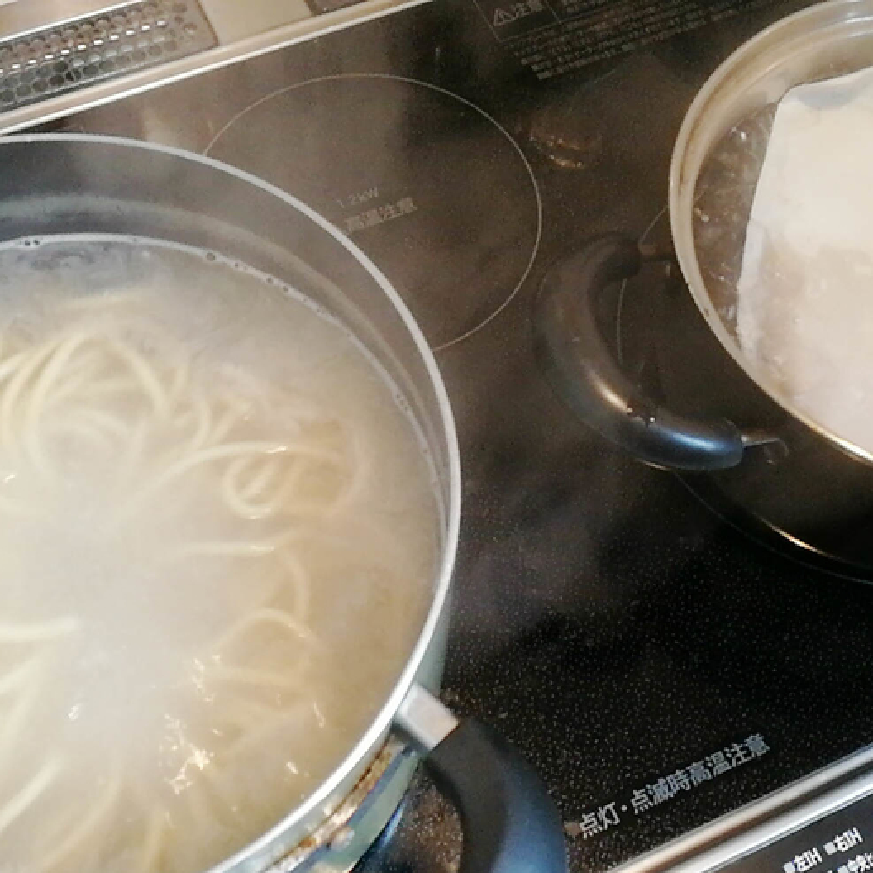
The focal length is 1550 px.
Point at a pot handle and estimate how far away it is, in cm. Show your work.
Location: (604, 372)
Endpoints: (549, 268), (693, 468)
Apparent size = sqrt((693 - 549)**2 + (468 - 268)**2) = 246 px
True size ~ 7.7 cm
Depth = focal length * true size / apparent size = 1550 * 7.7 / 246 = 48.5 cm
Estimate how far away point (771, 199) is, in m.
0.55
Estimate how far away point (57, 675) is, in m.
0.49
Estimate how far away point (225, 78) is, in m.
0.62
